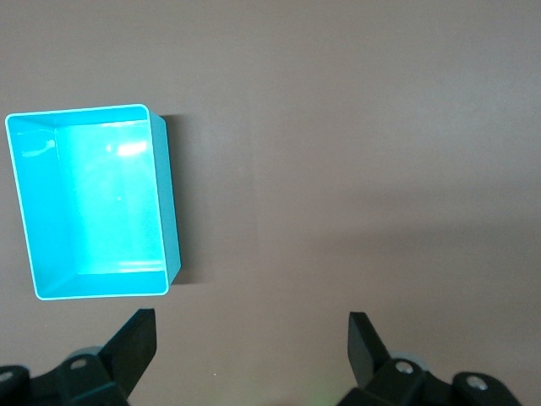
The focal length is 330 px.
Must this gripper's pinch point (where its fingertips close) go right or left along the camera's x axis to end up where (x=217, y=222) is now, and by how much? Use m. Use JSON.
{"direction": "left", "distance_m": 0.099}

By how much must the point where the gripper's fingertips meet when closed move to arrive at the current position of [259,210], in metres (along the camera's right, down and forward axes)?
(-0.017, -0.055, 0.474)

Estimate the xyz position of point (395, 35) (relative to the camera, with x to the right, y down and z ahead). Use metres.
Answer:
(0.220, -0.307, 0.585)

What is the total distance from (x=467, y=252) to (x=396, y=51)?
1.333 feet

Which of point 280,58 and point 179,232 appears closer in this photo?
point 280,58

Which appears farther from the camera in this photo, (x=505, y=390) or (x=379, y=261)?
(x=379, y=261)

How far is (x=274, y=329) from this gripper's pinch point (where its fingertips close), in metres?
0.543

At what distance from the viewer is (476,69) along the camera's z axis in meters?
0.589

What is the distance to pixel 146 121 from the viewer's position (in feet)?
2.038

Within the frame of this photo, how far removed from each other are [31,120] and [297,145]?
18.51 inches

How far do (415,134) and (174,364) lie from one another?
674 millimetres

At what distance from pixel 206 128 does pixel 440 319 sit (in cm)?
59.9

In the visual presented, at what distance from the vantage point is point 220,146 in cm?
62.3

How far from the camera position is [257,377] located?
0.690m

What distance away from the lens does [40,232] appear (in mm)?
588

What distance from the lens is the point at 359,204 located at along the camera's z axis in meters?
0.631

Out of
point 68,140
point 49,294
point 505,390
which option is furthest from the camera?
point 68,140

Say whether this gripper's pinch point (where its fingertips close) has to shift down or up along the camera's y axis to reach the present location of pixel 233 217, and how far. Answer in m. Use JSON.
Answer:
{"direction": "up", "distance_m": 0.040}

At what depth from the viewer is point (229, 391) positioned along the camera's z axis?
69.6 centimetres

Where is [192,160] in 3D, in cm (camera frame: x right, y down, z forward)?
(-15.5, -8.9, 62.9)

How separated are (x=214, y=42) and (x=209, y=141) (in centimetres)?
17.9

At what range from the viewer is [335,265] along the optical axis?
2.130ft

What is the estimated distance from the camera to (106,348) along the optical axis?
0.378 feet

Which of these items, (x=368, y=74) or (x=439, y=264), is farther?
(x=439, y=264)

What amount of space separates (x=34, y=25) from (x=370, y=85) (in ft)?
2.064

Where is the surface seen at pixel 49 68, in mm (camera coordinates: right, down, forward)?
(-421, -259, 611)

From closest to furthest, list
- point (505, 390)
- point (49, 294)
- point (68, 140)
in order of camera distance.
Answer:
point (505, 390) < point (49, 294) < point (68, 140)
